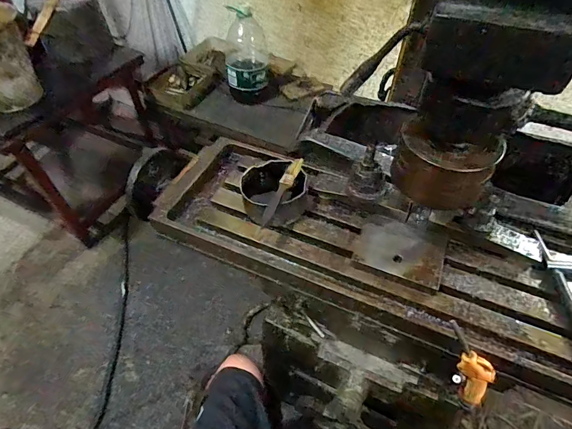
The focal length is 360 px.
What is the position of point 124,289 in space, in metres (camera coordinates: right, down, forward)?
(-0.668, 0.311, 1.480)

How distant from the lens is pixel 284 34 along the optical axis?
1.71m

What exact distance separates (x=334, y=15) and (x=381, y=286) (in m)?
1.40

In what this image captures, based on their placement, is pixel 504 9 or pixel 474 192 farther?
pixel 474 192

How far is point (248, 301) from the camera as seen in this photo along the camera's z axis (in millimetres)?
1419

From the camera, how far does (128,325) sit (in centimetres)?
138.2

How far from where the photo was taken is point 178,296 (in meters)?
1.47

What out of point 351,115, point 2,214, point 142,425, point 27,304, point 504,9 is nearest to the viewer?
point 504,9

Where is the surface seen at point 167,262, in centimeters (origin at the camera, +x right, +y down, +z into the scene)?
(-50.8, 20.7, 153.4)

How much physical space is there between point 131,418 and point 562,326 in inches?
48.75

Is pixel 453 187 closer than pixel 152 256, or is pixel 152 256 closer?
pixel 453 187

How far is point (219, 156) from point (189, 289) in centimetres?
92.4

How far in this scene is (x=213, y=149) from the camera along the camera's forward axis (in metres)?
0.71

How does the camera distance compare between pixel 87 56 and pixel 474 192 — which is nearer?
pixel 474 192

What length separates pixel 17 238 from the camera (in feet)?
5.43

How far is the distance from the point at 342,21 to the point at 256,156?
44.05 inches

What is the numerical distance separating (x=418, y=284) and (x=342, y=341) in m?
0.20

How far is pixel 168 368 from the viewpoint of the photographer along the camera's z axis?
1.29 m

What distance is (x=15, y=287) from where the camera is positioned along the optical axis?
4.964 ft

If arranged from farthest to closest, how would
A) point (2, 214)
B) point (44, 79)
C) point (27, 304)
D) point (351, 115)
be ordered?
1. point (2, 214)
2. point (27, 304)
3. point (44, 79)
4. point (351, 115)

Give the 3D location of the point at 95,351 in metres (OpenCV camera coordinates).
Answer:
(-0.711, 0.511, 1.337)

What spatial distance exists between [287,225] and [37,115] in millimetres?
1164

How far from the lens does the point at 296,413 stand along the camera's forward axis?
1192mm
